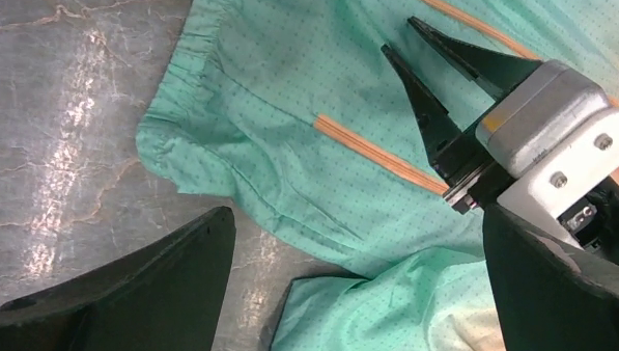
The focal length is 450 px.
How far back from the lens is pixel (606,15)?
354 millimetres
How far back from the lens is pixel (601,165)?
151 millimetres
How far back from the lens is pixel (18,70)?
267 millimetres
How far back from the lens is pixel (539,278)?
98 millimetres
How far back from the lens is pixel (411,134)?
339 millimetres
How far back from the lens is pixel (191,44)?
285 millimetres
